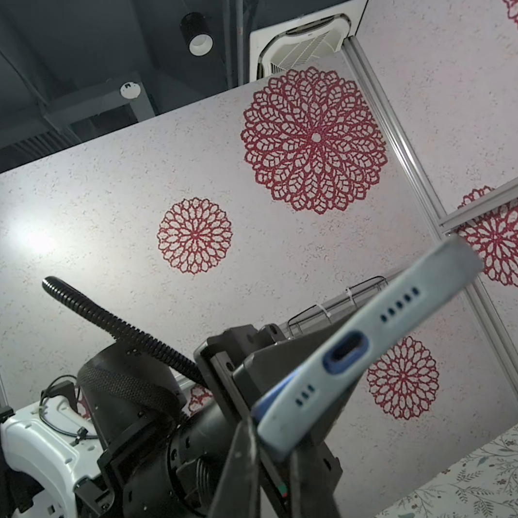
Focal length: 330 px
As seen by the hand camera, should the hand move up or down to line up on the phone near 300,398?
Up.

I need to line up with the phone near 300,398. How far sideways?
Right 0.007 m.

